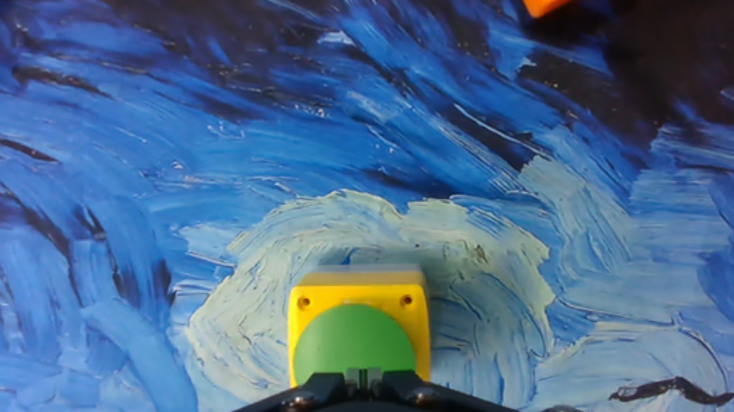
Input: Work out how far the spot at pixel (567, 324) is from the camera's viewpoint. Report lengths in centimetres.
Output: Approx. 37.3 cm.
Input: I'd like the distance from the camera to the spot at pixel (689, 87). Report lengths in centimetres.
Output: Approx. 35.7 cm.
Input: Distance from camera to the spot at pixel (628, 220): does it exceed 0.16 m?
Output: Yes.
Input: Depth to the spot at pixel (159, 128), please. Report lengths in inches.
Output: Approx. 15.2 in.
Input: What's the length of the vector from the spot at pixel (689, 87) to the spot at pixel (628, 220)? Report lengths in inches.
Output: Approx. 3.2 in.
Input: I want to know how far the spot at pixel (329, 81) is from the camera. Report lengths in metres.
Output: Approx. 0.374 m.
